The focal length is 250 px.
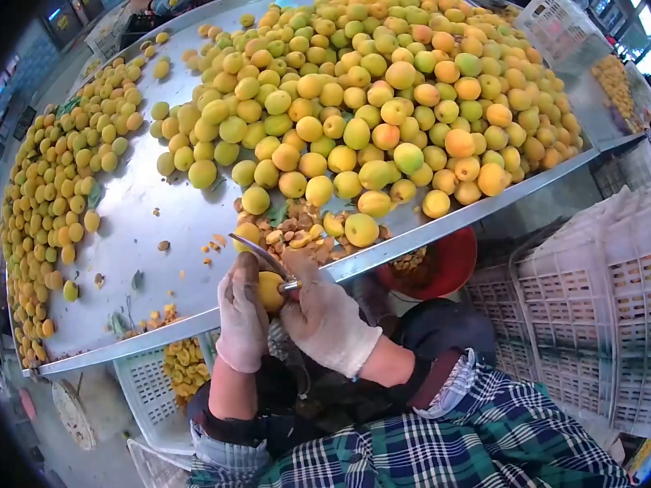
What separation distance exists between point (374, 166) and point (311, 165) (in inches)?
3.78

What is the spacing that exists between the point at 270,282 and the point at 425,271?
1.758ft

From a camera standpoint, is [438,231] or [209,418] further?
[438,231]

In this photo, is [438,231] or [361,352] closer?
[361,352]

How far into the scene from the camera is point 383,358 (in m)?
0.234

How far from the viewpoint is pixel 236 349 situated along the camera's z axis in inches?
8.52

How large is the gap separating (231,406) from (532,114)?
661mm

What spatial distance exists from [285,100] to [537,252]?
1.964 feet

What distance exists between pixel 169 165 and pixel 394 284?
613 millimetres

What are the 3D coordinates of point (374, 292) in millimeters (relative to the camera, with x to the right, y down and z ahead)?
(136, 136, 679)

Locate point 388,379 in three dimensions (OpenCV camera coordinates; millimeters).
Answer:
(63, 142, 228)

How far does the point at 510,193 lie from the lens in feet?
1.124

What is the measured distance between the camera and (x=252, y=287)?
0.228 m

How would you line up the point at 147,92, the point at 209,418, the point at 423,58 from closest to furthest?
the point at 209,418, the point at 423,58, the point at 147,92

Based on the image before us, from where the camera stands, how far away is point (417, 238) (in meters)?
0.327

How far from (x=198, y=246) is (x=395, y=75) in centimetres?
42.8

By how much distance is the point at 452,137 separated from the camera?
0.319m

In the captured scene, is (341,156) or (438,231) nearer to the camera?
(438,231)

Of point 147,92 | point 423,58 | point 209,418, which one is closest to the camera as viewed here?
point 209,418

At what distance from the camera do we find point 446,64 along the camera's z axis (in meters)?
0.299

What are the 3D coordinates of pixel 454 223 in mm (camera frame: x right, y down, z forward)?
(189, -30, 333)

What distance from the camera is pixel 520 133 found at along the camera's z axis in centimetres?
31.1

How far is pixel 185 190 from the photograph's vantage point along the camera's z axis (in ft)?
1.334
